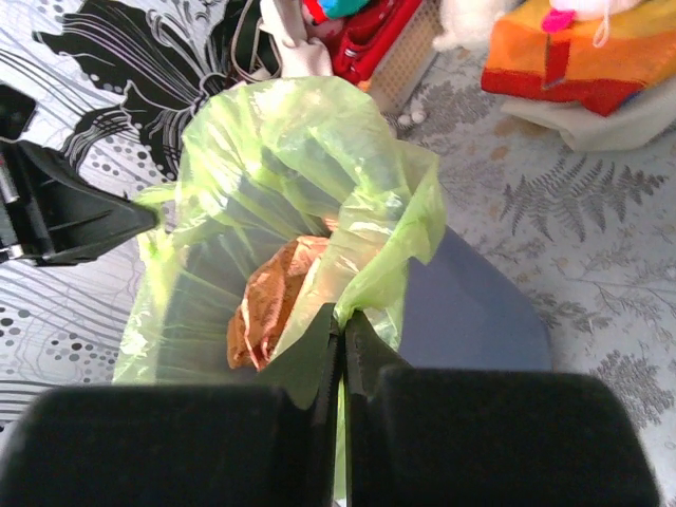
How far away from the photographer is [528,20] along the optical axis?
0.49 meters

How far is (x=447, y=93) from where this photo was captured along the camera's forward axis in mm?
626

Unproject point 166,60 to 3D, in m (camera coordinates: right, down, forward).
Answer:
(-0.319, -0.366, 0.749)

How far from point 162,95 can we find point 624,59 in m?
0.72

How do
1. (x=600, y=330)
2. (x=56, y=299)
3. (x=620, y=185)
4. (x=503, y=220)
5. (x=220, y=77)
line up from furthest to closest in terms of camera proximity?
(x=220, y=77), (x=56, y=299), (x=503, y=220), (x=620, y=185), (x=600, y=330)

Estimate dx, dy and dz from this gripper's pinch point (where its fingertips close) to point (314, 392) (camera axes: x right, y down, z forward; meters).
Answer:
(-0.004, 0.005, -0.078)

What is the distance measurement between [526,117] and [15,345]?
875 mm

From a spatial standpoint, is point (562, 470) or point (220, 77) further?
point (220, 77)

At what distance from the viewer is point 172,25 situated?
741mm

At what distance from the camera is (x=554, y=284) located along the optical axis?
1.319ft

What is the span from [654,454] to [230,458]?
1.282 feet

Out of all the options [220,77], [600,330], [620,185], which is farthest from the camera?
[220,77]

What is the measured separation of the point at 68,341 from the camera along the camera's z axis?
75.5 centimetres

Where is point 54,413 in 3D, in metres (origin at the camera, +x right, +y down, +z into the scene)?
(-0.024, 0.013, 0.033)

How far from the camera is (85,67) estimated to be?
676 millimetres

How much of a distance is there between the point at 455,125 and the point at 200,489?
620 mm

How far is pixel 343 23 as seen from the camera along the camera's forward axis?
2.105ft

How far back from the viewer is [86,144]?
2.308 ft

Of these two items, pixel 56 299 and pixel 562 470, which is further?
pixel 56 299

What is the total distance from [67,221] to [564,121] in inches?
17.81

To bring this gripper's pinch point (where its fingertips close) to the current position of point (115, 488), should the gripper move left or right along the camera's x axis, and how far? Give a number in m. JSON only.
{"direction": "left", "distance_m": 0.016}

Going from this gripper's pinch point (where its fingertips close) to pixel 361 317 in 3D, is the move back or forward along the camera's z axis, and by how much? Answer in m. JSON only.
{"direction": "back", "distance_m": 0.026}

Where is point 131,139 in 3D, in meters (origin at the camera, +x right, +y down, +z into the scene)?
(-0.381, -0.219, 0.745)

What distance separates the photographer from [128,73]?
0.72 metres

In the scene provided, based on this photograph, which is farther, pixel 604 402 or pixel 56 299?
pixel 56 299

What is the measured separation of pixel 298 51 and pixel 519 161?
0.35 meters

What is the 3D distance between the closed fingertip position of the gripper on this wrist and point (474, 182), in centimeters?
42.8
